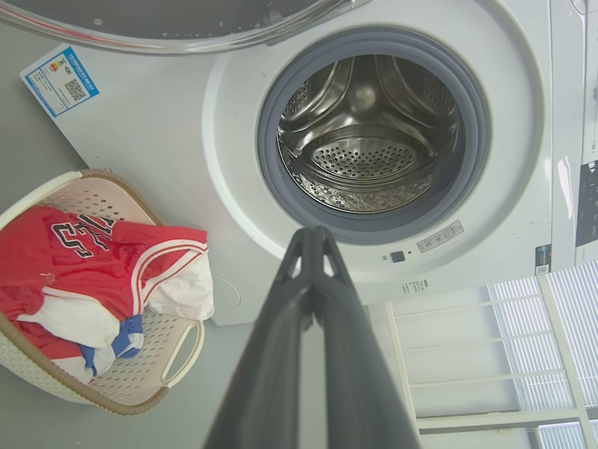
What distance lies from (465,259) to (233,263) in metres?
0.430

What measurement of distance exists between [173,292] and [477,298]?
1.792 metres

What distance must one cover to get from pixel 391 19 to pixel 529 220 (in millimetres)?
363

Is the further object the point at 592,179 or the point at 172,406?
the point at 172,406

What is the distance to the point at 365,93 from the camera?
2.487 ft

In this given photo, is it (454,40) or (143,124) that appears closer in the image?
(454,40)

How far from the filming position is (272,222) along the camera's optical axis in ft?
1.843

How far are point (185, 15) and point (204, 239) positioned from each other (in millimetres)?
374

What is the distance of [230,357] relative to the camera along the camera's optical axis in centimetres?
80.7

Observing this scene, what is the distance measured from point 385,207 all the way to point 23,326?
1.738ft

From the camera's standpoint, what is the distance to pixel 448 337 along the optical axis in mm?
1801

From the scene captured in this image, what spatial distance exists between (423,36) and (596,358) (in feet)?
6.574

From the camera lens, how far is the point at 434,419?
168.2 cm

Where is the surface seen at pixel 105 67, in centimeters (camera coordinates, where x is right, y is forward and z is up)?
(-27.4, 44.0, 22.2)

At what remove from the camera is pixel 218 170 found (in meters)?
0.518

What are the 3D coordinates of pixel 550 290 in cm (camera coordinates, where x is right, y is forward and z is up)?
(142.5, 159.6, -37.7)

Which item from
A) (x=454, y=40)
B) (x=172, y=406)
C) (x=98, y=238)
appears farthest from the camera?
(x=172, y=406)

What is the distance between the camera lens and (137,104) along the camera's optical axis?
46.2 cm

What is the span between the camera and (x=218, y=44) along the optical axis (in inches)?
9.36

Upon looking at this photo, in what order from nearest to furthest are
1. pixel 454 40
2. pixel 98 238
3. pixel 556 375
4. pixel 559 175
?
1. pixel 454 40
2. pixel 559 175
3. pixel 98 238
4. pixel 556 375

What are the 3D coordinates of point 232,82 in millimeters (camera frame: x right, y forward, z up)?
(-95, 435, 201)

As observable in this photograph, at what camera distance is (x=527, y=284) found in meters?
1.637
